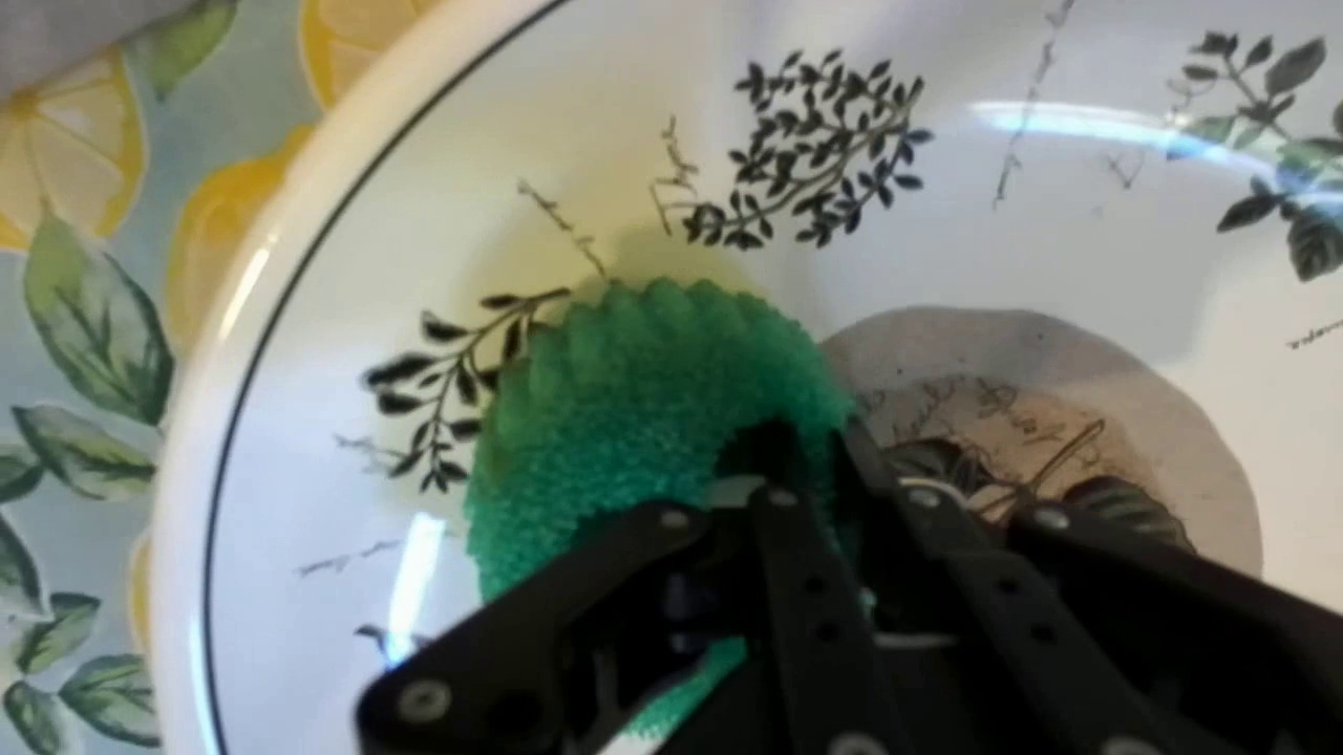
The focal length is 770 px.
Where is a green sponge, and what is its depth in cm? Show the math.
Location: (668, 365)
Opposite edges: (474, 466), (820, 354)
Apparent span = √((820 − 474)² + (466 − 354)²) = 364 px
Actual span ≈ 7.5 cm
Depth = focal length × actual span ÷ apparent span = 770 × 7.5 ÷ 364 = 15.9 cm
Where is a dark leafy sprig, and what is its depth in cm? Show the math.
Location: (827, 150)
Opposite edges: (802, 52), (809, 241)
Apparent span = √((809 − 802)² + (241 − 52)²) = 189 px
Actual span ≈ 4.2 cm
Depth = focal length × actual span ÷ apparent span = 770 × 4.2 ÷ 189 = 17.1 cm
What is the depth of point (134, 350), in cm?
21.7
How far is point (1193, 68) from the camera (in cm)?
14.7
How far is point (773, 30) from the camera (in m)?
0.143
